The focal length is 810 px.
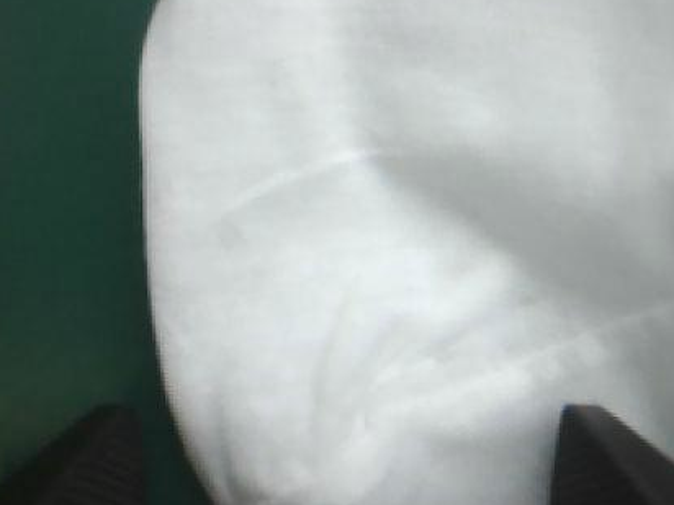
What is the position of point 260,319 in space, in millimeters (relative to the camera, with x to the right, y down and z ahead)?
(-12, 11, 130)

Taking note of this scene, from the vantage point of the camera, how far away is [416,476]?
0.429 feet

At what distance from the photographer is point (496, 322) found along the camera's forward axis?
0.452ft

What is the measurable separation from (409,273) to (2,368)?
0.069m

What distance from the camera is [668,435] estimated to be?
136 millimetres

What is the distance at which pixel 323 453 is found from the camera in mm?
127

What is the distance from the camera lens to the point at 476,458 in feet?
0.439

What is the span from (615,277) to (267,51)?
0.229 ft

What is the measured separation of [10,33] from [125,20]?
19 mm

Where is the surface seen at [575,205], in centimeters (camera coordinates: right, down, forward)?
(4.0, -0.8, 13.7)

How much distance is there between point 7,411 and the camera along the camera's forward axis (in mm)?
134

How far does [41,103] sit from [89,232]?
23 mm

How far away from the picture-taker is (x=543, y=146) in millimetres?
138

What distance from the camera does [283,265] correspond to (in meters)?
0.133

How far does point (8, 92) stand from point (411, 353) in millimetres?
80

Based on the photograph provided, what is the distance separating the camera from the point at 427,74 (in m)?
0.140

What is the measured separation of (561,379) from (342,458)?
0.040 m

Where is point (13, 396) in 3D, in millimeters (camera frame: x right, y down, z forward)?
(-53, 24, 134)
